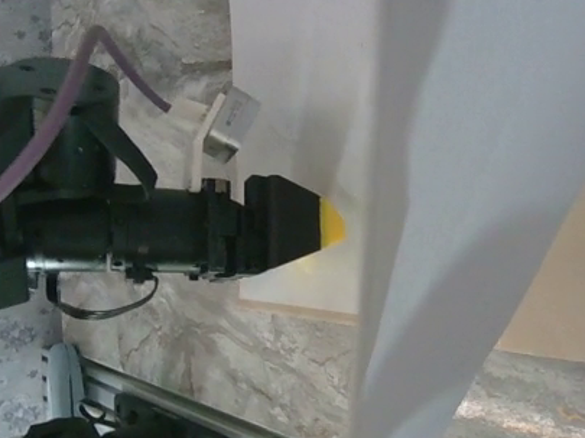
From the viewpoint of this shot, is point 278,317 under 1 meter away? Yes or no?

yes

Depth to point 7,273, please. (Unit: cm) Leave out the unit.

31.6

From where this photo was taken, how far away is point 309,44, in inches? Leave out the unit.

17.9

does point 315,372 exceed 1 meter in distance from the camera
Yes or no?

no

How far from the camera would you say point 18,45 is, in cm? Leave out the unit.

79.3

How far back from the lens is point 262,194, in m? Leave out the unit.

0.361

